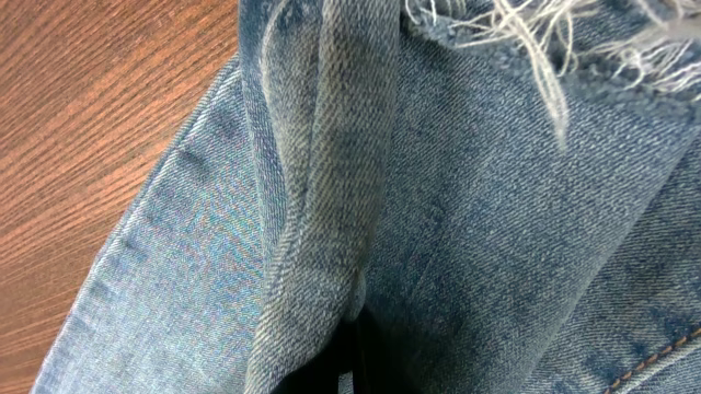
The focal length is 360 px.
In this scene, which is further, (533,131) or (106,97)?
(106,97)

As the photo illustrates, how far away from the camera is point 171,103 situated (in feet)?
0.349

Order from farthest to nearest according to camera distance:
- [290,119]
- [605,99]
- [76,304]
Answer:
[76,304], [290,119], [605,99]

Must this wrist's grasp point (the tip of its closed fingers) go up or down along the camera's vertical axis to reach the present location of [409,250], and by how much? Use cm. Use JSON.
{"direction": "up", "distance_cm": 2.1}

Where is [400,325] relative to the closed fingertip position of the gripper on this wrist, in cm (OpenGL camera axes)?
(1.5, -0.1, -0.3)

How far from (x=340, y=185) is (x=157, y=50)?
0.227 feet

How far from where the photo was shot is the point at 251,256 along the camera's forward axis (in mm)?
108

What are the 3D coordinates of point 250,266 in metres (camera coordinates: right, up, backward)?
(-0.030, -0.022, -0.109)

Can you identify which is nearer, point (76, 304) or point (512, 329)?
point (512, 329)

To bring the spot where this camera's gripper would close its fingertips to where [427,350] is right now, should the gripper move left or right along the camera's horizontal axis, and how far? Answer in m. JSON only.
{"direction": "right", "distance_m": 0.022}

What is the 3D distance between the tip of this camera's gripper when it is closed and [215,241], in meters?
0.049

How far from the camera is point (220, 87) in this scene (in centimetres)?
9.9

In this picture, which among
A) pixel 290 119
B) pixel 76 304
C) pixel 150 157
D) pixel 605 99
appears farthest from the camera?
pixel 76 304

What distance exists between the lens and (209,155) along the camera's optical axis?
0.105 metres

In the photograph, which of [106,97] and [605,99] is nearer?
[605,99]

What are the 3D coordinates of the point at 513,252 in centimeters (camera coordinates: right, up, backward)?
(3.9, -1.3, -8.2)

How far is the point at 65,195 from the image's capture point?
0.134 m

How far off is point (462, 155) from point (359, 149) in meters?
0.024

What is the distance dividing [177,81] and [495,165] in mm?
91

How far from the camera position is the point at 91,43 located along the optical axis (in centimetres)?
11.2

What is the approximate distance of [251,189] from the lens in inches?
4.03

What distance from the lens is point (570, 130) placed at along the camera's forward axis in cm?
7.3

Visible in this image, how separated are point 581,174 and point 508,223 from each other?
0.018m

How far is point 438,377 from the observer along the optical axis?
97 millimetres

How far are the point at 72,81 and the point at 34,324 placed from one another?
4.72 inches

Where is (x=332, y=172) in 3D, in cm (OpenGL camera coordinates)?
(-0.4, 0.6, -8.8)

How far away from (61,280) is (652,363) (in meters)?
0.200
